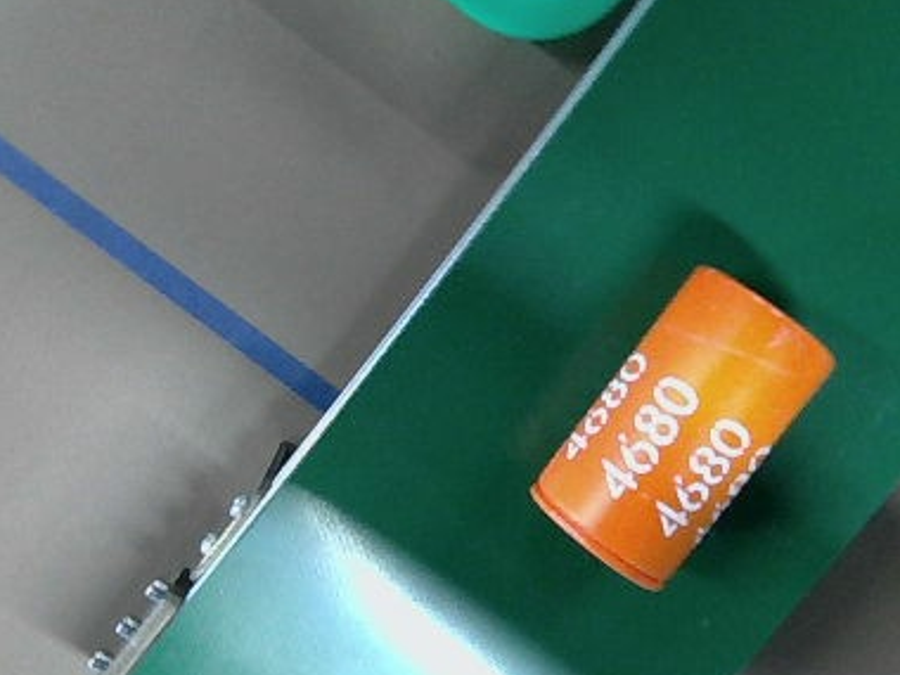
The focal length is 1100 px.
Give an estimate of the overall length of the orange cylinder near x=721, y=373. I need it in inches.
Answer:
3.2
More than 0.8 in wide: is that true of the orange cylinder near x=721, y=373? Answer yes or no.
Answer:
yes
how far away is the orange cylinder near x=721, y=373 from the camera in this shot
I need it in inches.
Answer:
11.6
